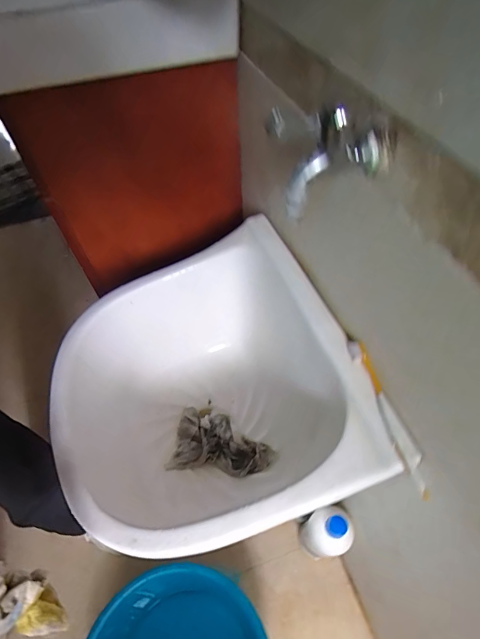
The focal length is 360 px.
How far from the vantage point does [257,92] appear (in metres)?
0.521

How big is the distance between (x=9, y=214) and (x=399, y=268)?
183.1cm

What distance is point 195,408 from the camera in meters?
0.729

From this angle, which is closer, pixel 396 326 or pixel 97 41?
pixel 396 326

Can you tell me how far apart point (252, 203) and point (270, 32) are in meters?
0.286

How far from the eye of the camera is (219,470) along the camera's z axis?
65.6cm

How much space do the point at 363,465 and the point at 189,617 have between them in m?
0.536

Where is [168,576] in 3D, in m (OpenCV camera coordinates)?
(-0.139, 0.504, 0.695)

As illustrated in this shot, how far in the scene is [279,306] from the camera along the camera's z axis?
0.631 meters

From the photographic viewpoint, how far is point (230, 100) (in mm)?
610

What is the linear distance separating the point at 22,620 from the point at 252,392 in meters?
0.511

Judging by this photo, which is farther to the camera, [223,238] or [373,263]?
[223,238]

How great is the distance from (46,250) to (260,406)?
4.350 feet

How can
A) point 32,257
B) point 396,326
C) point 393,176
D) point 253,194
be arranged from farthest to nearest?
point 32,257 > point 253,194 > point 396,326 > point 393,176

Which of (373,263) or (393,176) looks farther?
(373,263)

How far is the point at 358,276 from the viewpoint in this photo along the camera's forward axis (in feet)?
1.345

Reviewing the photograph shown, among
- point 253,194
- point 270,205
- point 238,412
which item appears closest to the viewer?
point 270,205

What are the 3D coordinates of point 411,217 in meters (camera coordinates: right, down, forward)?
(0.136, -0.082, 0.283)

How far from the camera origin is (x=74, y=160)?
58.0 cm

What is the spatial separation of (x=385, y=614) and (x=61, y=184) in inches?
35.91

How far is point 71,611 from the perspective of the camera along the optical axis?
0.772 m

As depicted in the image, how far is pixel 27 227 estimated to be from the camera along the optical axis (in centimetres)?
162.6

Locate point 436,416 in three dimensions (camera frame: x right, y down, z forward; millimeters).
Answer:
(182, 90, 329)
